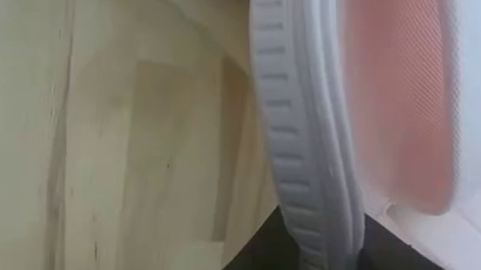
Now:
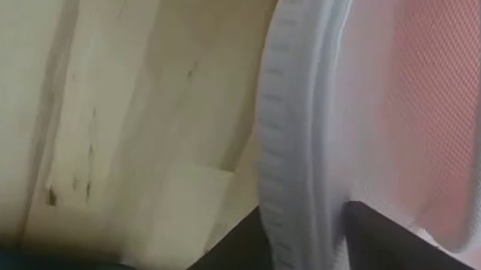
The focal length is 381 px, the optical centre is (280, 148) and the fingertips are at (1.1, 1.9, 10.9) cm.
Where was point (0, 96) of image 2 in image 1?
[12, 220]
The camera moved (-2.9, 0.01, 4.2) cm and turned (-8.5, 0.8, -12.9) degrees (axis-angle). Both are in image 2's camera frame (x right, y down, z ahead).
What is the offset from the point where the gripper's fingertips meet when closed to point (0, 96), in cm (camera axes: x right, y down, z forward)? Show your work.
Same point in image 1: (12, 220)
Lens distortion: small
Corrected for the turn = (12, 220) rotated by (8.5, -0.8, 12.9) degrees = (2, 101)
Parallax in y = 101 - 96 = 5 px, too small to triangulate
Estimated depth ≈ 24.4 cm
Right of the camera ≈ -18.2 cm
Down from the camera ≈ -3.4 cm
From the fingertips = (right, down, depth) - fingertips = (-18.2, -3.4, 24.4) - (1.1, 1.9, 10.9) = (-19.3, -5.3, 13.5) cm
Would closing now pinch that exact spot? no
